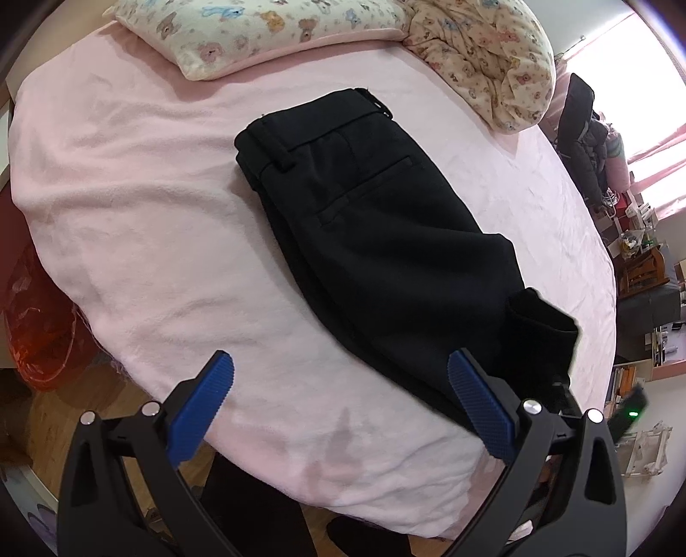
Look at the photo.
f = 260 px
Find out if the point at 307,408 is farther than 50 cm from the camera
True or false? false
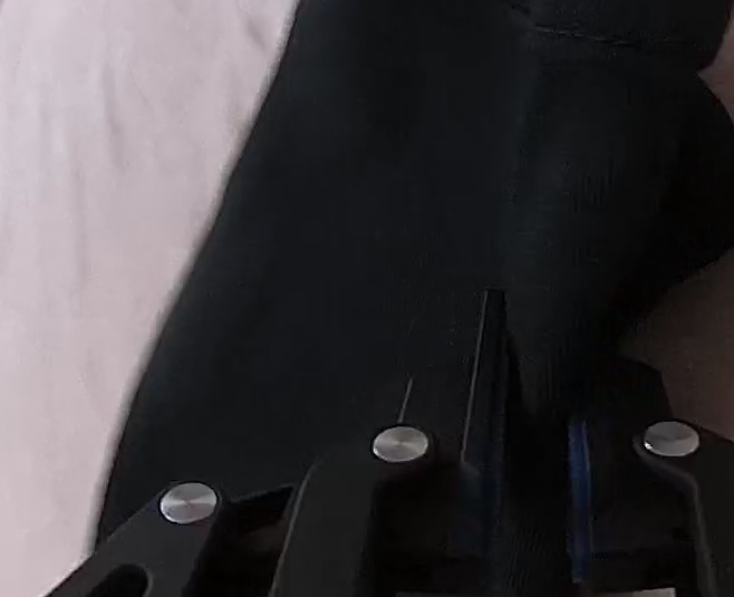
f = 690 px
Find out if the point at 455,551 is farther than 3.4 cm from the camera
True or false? true
